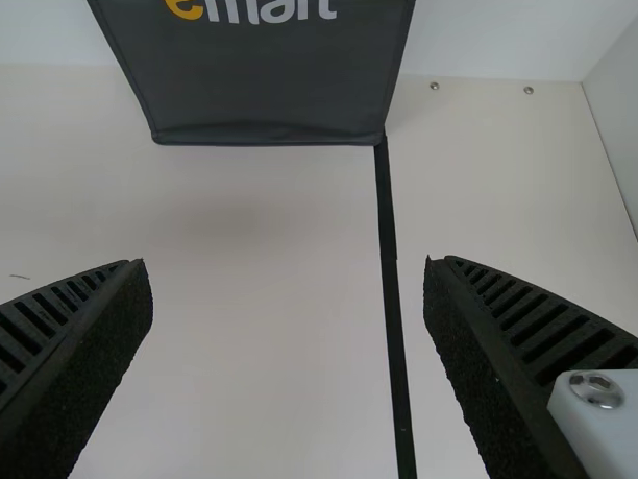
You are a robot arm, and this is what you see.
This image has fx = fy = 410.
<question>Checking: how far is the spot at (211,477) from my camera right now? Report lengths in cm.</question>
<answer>36.6 cm.</answer>
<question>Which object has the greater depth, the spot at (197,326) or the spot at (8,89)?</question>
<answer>The spot at (8,89).</answer>
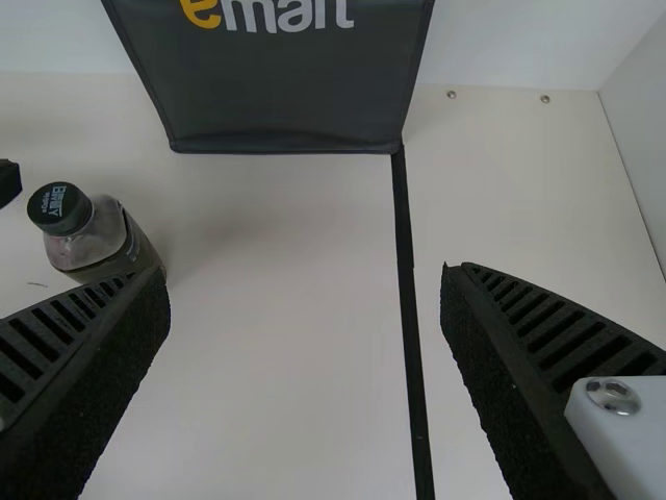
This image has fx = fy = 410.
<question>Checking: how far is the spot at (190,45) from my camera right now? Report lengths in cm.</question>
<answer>38.0 cm.</answer>
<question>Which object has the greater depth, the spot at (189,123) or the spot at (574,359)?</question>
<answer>The spot at (189,123).</answer>
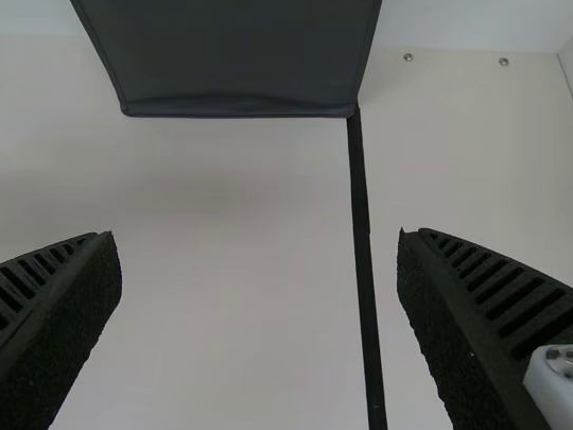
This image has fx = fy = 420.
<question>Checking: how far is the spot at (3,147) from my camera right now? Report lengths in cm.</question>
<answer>50.0 cm.</answer>
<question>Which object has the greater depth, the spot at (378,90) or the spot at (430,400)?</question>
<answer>The spot at (378,90).</answer>
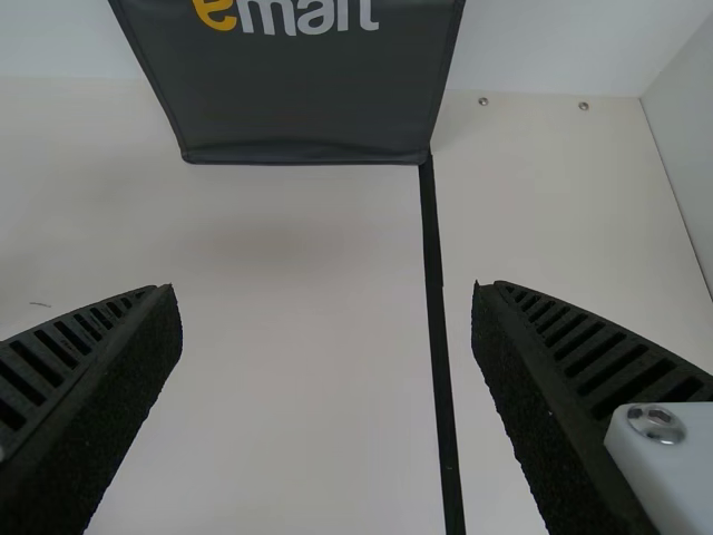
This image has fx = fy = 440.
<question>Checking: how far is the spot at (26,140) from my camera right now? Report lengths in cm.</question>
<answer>52.8 cm.</answer>
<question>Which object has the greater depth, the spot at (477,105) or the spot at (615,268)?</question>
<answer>The spot at (477,105).</answer>
